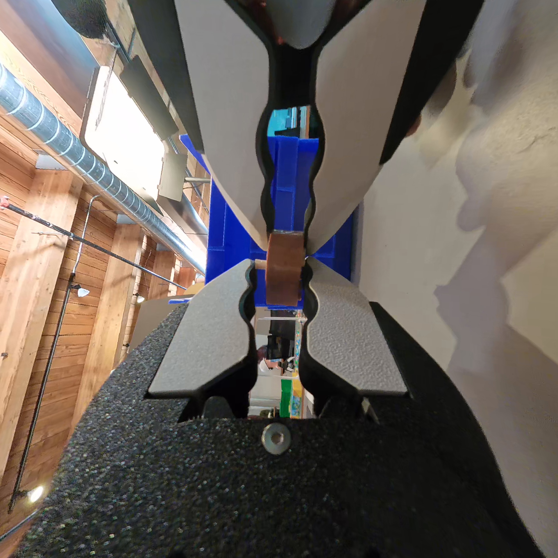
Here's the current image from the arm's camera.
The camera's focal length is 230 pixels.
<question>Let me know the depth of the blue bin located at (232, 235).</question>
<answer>The estimated depth of the blue bin located at (232, 235) from the camera is 27.7 cm.</answer>
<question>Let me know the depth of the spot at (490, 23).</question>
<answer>The estimated depth of the spot at (490, 23) from the camera is 11.0 cm.</answer>
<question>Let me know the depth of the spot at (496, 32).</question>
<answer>The estimated depth of the spot at (496, 32) from the camera is 10.6 cm.</answer>
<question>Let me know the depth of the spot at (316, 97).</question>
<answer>The estimated depth of the spot at (316, 97) from the camera is 7.5 cm.</answer>
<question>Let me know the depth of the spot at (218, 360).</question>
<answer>The estimated depth of the spot at (218, 360) from the camera is 7.1 cm.</answer>
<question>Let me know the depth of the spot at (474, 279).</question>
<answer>The estimated depth of the spot at (474, 279) from the camera is 11.0 cm.</answer>
